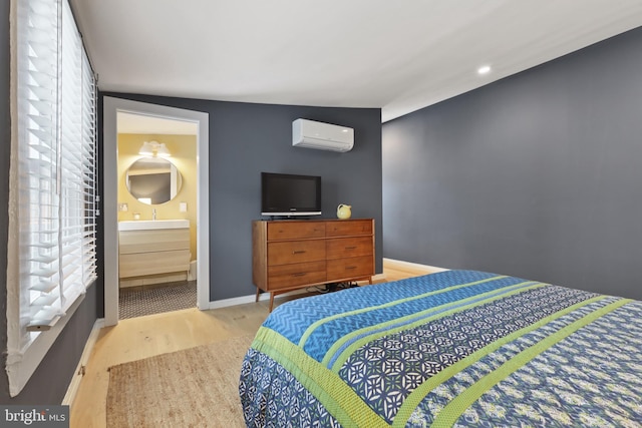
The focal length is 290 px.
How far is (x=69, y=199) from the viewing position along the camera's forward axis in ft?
5.32

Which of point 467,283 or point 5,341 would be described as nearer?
point 5,341

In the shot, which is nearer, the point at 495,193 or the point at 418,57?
the point at 418,57

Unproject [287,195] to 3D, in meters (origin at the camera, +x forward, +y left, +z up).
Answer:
(3.41, 0.40, 0.22)

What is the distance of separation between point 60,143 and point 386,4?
2.01 meters

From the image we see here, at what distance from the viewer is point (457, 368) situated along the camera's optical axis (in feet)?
2.62

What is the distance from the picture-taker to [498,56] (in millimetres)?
2889

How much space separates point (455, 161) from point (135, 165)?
185 inches

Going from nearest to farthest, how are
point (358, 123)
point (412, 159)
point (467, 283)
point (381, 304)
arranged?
1. point (381, 304)
2. point (467, 283)
3. point (358, 123)
4. point (412, 159)

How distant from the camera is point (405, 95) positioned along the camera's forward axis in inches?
151

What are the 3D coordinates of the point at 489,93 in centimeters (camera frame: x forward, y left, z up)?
(379, -223, 160)

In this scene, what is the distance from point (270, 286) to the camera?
296cm

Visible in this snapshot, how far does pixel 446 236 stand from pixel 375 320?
3655 millimetres

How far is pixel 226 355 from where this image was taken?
2125mm

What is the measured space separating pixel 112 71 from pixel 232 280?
88.9 inches

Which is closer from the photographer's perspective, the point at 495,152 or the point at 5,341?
the point at 5,341

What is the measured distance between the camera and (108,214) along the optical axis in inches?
106

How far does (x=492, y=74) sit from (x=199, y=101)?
3431 millimetres

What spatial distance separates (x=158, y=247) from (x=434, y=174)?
4.21 meters

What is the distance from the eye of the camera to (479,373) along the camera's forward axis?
78 cm

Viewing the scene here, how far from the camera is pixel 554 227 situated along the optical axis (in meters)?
3.19

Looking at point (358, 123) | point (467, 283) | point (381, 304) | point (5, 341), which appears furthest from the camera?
point (358, 123)

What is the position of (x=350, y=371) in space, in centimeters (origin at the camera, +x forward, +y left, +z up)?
(85, -9, -47)
